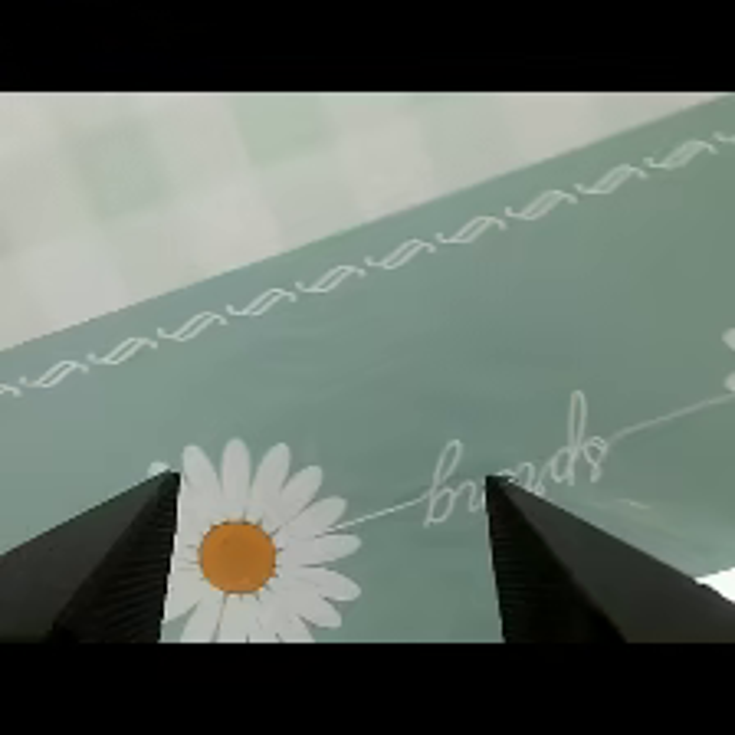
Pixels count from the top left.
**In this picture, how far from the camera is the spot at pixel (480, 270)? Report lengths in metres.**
0.369 metres.

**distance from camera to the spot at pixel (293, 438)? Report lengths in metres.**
0.377 metres.

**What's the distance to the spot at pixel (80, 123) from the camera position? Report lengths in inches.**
13.8 inches.

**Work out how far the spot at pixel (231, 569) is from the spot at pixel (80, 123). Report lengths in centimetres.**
21.9 centimetres.

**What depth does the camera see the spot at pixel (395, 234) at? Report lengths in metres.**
0.365 metres.

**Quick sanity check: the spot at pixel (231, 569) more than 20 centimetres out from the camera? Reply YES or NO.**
YES.

